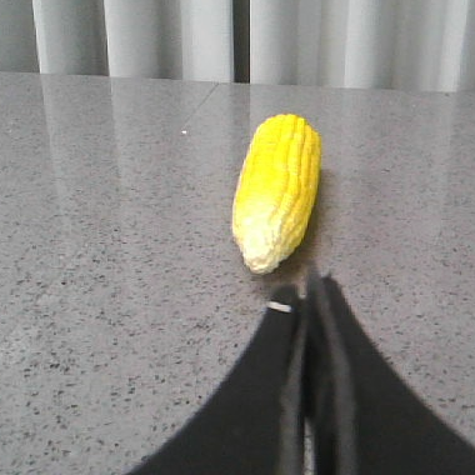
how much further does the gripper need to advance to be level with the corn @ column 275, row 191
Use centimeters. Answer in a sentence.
Along where the gripper points, the separation between its tips and the corn @ column 275, row 191 is 20.9 centimeters.
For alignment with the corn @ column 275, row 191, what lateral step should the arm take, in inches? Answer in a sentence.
In the left-right direction, the corn @ column 275, row 191 is displaced from the claw by 0.6 inches to the left.
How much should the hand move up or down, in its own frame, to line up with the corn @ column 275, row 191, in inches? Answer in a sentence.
For the arm to point straight at the corn @ column 275, row 191, its up/down shift in the tool frame is 2.5 inches down.
